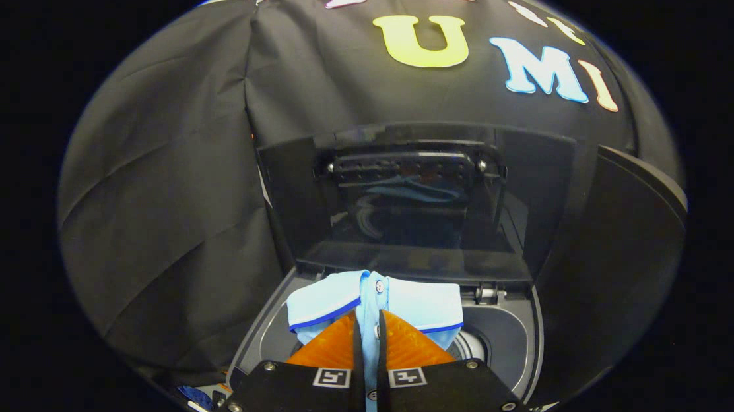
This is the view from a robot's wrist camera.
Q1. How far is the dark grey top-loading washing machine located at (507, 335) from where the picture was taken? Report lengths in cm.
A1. approximately 16.2 cm

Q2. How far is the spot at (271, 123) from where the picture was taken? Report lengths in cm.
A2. approximately 62.6 cm

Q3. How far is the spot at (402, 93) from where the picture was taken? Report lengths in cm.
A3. approximately 60.9 cm

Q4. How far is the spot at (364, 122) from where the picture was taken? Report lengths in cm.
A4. approximately 66.3 cm

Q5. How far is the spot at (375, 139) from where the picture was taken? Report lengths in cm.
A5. approximately 20.4 cm

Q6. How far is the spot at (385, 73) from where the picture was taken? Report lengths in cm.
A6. approximately 58.0 cm

